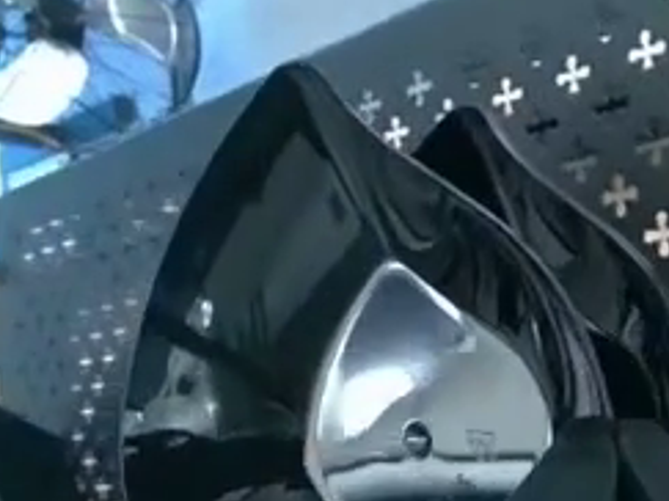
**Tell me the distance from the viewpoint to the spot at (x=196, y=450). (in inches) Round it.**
7

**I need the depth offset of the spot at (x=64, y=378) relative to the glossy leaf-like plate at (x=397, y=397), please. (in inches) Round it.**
7

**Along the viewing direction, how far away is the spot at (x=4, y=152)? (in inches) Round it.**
112

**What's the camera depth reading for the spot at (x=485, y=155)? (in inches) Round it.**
6

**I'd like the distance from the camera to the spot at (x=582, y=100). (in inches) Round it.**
6

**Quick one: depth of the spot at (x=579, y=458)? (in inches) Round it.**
3

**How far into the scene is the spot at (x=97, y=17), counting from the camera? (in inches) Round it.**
80

